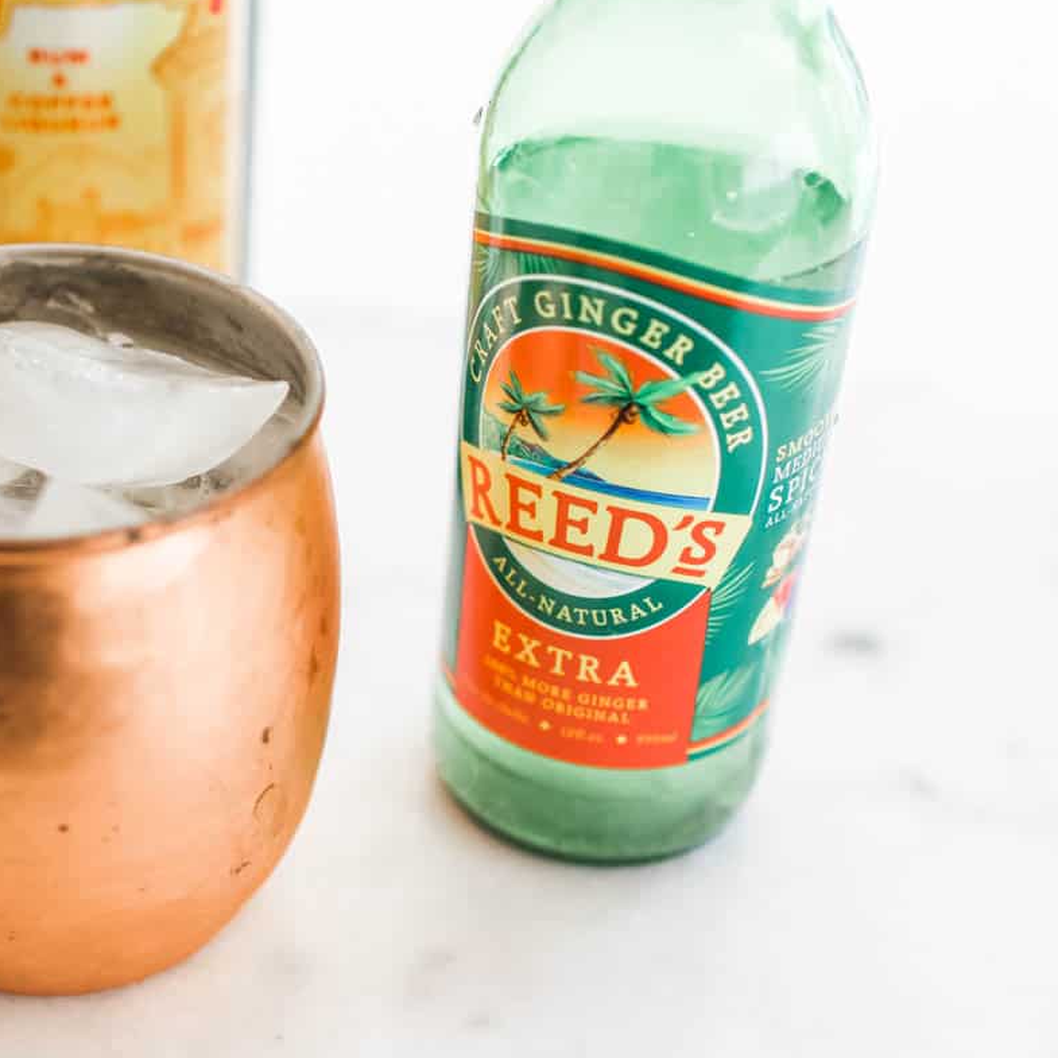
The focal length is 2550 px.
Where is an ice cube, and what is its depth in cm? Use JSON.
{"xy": [96, 403], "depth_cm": 39.1}
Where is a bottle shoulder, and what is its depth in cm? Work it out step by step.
Pixel: (689, 88)
Endpoints: (504, 72), (867, 104)
Span in the image = √((867 − 504)² + (104 − 72)²) = 364 px
Actual span ≈ 5.7 cm
Distance = focal length × actual span / span in the image = 2550 × 5.7 / 364 = 39.9 cm
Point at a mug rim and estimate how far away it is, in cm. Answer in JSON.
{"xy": [10, 543], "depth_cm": 33.7}
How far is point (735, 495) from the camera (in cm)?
39.0
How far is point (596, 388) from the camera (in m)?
0.39
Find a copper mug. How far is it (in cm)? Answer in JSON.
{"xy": [12, 661], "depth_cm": 34.4}
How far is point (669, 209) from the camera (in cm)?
40.0
